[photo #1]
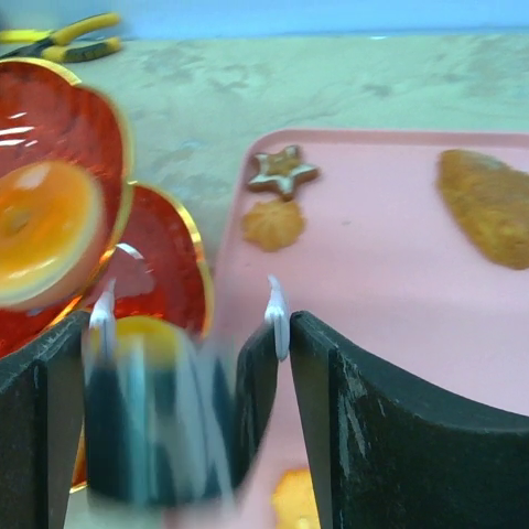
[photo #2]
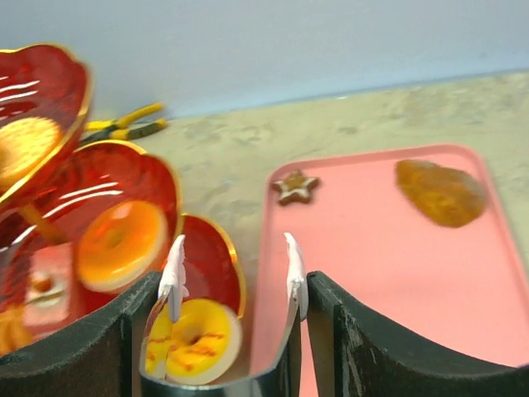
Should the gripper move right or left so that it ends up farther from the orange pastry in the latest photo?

right

